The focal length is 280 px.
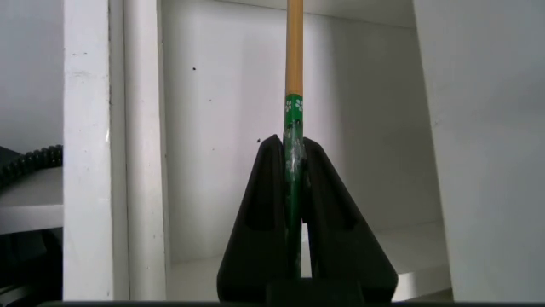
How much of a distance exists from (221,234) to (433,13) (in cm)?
25.6

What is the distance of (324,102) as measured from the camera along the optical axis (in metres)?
0.33

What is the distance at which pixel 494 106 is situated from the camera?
125 millimetres

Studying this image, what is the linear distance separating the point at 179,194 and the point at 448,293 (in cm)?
24.9

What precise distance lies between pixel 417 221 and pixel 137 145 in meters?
0.34

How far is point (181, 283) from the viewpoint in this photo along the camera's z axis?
0.24 m

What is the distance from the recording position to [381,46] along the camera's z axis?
1.166ft

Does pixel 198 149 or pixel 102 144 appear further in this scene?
pixel 198 149

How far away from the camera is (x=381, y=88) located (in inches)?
13.84

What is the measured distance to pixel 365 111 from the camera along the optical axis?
34.4 cm

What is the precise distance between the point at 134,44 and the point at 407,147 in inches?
12.78

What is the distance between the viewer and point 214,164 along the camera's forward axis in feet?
0.96

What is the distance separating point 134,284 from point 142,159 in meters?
0.07

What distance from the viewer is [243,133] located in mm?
300

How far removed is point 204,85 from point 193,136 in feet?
0.19

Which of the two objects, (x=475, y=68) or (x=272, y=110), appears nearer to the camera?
(x=475, y=68)

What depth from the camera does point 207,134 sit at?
295 millimetres

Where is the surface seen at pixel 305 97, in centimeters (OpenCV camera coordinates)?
(4.2, -6.5, 32.3)

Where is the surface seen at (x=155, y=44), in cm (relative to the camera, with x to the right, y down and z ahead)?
(-6.7, -6.4, 16.3)

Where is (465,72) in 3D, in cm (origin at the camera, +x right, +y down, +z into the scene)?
(9.8, -4.1, 13.7)

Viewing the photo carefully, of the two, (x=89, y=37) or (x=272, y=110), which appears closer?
(x=89, y=37)
